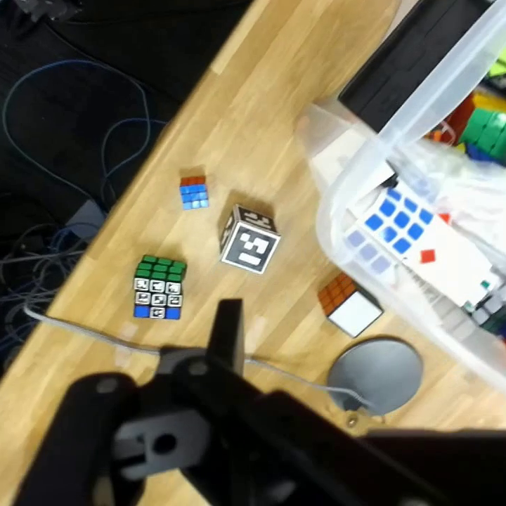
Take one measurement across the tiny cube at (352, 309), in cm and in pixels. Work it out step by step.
Actual span ≈ 7.5 cm
Edges: (328, 284), (368, 325)
Span in the image = √((368 − 328)² + (325 − 284)²) = 57 px
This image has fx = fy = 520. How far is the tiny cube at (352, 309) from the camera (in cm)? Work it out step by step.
Depth = focal length × actual span ÷ span in the image = 520 × 7.5 ÷ 57 = 68.4 cm
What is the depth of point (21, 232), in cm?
132.0
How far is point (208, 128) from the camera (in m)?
0.59
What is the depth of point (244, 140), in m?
0.60
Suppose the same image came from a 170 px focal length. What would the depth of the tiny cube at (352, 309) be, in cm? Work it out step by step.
Depth = focal length × actual span ÷ span in the image = 170 × 7.5 ÷ 57 = 22.4 cm
